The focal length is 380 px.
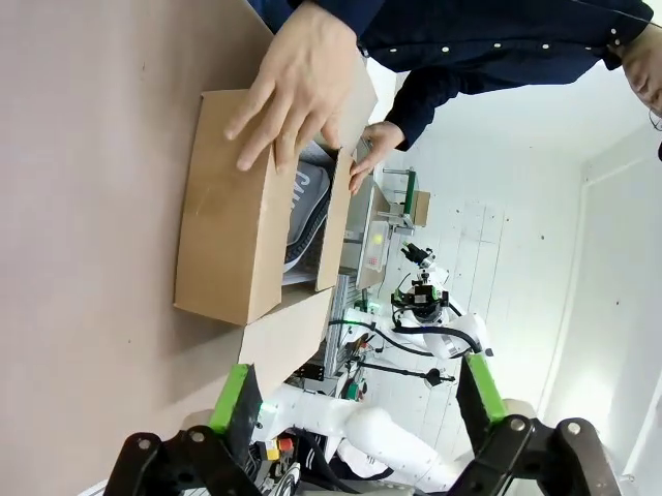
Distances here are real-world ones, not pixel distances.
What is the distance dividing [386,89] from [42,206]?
1388 millimetres

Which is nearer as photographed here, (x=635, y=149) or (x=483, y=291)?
(x=635, y=149)

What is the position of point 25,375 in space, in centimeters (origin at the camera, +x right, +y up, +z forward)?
(-24.3, -9.7, 21.6)

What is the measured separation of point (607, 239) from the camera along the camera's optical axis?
2.539 metres

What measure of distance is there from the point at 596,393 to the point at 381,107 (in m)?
2.739

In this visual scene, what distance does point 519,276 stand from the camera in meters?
3.274

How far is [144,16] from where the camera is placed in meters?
0.269

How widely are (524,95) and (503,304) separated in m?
1.994

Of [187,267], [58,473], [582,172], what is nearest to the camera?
[58,473]

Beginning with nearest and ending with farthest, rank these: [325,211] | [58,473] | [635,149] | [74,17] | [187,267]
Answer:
[74,17]
[58,473]
[187,267]
[325,211]
[635,149]

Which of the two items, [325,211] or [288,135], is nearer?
[288,135]

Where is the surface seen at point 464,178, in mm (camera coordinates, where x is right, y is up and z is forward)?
(1263, 711, 3339)

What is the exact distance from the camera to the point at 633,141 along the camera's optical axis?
2.101 m

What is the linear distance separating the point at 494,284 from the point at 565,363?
3.556 feet

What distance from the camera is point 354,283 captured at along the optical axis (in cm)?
211.2

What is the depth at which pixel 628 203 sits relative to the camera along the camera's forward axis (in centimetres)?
222.7

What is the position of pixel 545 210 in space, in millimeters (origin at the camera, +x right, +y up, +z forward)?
(2050, 414, 3169)

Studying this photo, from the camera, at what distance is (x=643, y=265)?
196.3 cm

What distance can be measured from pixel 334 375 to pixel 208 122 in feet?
6.107

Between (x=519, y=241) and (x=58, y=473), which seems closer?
(x=58, y=473)

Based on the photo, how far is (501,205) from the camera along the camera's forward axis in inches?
129.03

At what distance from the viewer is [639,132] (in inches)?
78.84

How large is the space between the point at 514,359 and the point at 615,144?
87.94 inches
